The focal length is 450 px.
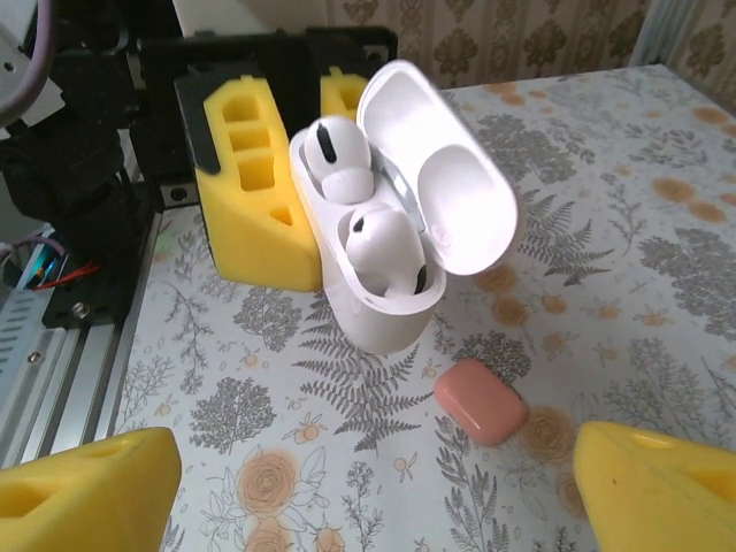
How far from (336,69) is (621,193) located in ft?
1.422

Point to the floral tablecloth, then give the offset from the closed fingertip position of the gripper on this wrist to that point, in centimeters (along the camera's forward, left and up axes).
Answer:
(598, 230), offset (34.6, -22.2, 8.0)

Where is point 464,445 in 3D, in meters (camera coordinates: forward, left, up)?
(0.308, -0.064, -0.117)

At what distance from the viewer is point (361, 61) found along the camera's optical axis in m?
0.148

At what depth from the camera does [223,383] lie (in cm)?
35.0

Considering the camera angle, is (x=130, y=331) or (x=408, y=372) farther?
(x=130, y=331)

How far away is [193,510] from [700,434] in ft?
1.131

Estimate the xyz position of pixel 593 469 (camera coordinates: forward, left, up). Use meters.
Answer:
(0.087, -0.044, -0.038)

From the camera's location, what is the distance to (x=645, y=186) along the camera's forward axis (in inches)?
18.88

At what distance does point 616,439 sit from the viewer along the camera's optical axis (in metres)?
0.081

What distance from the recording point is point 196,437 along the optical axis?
12.66 inches

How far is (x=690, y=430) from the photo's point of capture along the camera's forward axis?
12.07 inches

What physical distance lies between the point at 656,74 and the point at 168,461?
794 millimetres

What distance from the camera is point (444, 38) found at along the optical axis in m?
0.666

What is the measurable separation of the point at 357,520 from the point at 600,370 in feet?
0.687

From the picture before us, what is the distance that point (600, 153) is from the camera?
1.718ft

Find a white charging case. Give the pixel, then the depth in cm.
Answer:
[385,311], 8.8 cm

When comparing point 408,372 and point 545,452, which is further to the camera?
point 408,372

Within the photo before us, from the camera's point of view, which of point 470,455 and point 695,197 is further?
point 695,197

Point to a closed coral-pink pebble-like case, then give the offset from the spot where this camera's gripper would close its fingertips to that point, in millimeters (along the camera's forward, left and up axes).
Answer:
(481, 399), offset (215, -74, -50)
